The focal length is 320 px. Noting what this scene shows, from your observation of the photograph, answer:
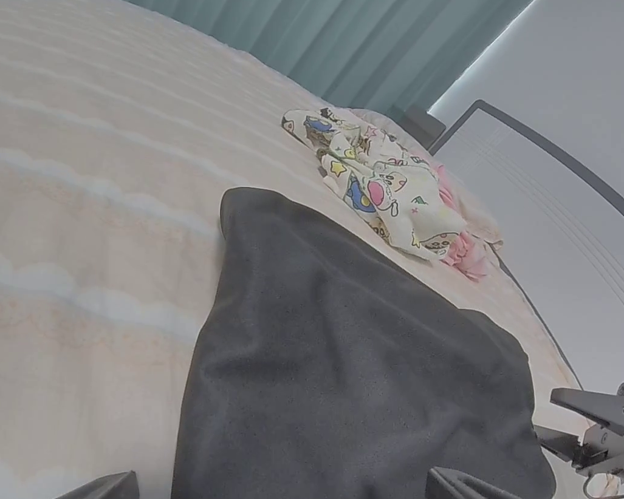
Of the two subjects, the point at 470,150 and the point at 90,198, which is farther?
the point at 470,150

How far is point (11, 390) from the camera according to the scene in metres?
0.06

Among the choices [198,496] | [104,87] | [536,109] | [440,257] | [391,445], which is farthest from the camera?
[536,109]

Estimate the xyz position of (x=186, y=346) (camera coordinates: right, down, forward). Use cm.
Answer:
(-5.2, 3.9, 11.9)

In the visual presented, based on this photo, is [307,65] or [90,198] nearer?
[90,198]

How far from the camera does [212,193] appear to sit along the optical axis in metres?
0.22

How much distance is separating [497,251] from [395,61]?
112.5cm

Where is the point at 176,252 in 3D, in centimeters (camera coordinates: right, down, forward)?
(-7.0, 0.0, 15.6)

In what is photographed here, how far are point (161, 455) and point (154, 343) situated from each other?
0.146ft

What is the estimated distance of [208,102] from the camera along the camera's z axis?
1.240 ft

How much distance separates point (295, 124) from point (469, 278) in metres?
0.41

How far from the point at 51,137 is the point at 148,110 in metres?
0.12

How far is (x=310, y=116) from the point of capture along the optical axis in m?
0.48

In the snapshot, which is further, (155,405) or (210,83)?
(210,83)

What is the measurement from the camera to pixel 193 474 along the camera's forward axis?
7.3 centimetres

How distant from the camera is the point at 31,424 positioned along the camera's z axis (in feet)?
0.20

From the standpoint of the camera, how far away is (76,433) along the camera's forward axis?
0.07 metres

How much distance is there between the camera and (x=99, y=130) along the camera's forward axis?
0.20 metres

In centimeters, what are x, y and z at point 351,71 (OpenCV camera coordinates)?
(20.9, -91.4, 156.0)

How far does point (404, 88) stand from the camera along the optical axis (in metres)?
1.68

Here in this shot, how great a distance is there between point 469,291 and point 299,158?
1.135 feet

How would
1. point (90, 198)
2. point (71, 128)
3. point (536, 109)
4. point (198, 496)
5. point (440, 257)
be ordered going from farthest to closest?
point (536, 109) > point (440, 257) > point (71, 128) > point (90, 198) > point (198, 496)
